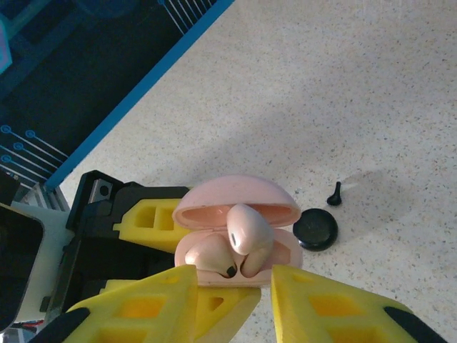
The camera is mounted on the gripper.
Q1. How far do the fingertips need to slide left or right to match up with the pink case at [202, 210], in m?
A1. 0.011 m left

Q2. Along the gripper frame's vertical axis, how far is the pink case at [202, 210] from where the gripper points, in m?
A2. 0.015 m up

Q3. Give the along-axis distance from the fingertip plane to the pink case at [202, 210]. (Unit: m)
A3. approximately 0.018 m

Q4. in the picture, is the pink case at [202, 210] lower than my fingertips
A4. no

